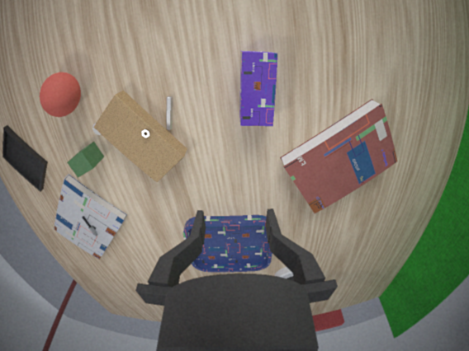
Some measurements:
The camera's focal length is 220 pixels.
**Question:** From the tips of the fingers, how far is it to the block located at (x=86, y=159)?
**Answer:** 26.3 centimeters.

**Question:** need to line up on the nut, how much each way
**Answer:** Left: 12.0 centimeters, up: 0.8 centimeters.

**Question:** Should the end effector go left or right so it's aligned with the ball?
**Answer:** Left.

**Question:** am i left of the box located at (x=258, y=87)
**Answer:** Yes.

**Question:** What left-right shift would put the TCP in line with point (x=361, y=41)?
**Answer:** Right: 17.9 centimeters.

